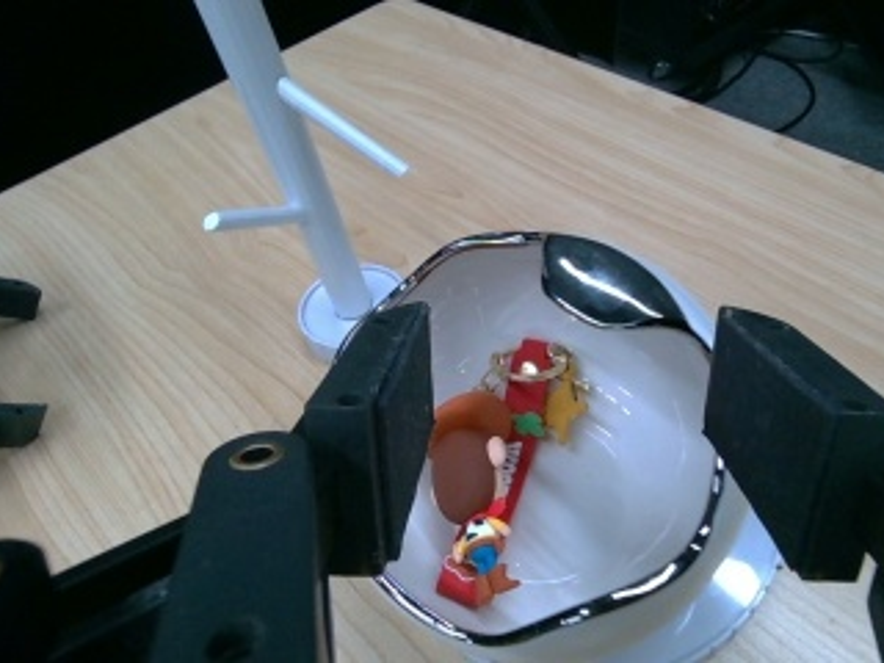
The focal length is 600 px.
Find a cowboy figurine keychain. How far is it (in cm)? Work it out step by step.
Location: (490, 426)
Opposite edges: (441, 593), (537, 340)
Apparent size = √((537 - 441)² + (593 - 340)²) = 271 px
True size ≈ 10.3 cm
Depth = focal length · true size / apparent size = 600 · 10.3 / 271 = 22.8 cm
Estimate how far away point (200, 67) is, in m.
0.738
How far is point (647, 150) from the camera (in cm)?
39.7
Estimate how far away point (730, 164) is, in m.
0.382
